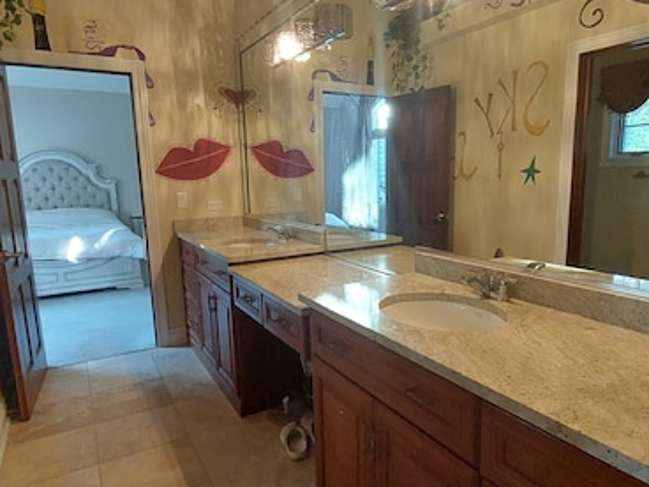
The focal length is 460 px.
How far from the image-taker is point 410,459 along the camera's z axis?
3.91 feet

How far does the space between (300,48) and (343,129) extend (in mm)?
762

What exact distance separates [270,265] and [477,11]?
1.48 metres

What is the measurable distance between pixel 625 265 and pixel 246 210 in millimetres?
2753

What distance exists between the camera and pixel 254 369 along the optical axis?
2452 mm

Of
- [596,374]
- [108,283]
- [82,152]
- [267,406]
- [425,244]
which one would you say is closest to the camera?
[596,374]

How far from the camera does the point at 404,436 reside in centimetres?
120

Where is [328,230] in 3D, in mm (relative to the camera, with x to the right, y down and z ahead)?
(35, -77, 2709)

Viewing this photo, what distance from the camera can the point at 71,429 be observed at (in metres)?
2.45

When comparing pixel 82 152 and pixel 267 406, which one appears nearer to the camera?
pixel 267 406

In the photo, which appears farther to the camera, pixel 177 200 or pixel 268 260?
pixel 177 200

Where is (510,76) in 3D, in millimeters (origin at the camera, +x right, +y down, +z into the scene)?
(614, -547, 1482)

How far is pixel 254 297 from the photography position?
2.16m

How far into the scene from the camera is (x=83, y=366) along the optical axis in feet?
10.6

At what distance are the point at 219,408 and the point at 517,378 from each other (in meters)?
1.98

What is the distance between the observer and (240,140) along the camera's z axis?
349 centimetres

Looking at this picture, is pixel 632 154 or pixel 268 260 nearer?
pixel 632 154

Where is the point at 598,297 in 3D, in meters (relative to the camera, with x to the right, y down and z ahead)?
(0.78, 0.15, 1.26)

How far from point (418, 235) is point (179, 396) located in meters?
1.71

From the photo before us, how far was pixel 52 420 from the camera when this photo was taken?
8.34ft

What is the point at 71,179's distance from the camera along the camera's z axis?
6296 millimetres

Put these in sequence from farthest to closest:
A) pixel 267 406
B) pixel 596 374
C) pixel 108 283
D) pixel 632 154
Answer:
pixel 108 283, pixel 267 406, pixel 632 154, pixel 596 374

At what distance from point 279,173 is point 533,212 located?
7.15 feet
